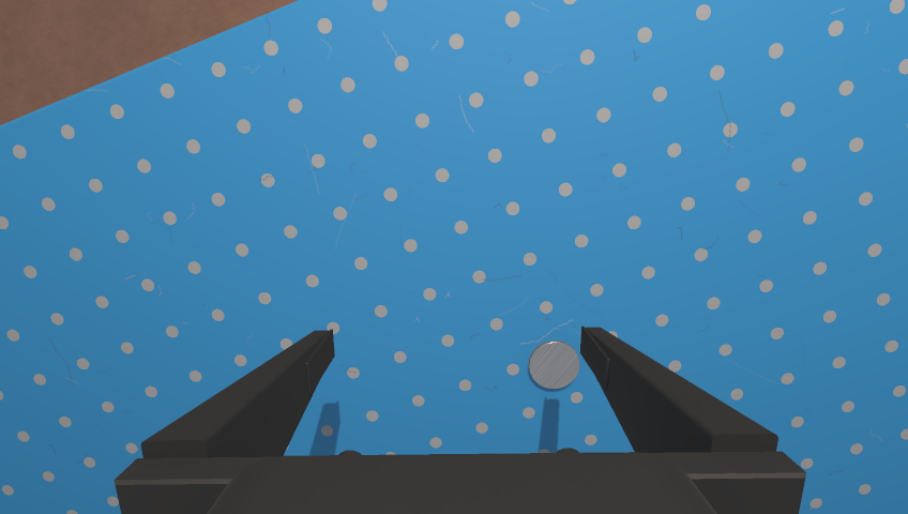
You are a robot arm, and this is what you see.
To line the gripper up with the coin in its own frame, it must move 25 mm down.
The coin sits 181 mm from the camera.
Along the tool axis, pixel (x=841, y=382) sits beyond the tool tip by 33 mm.
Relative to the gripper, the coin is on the right.
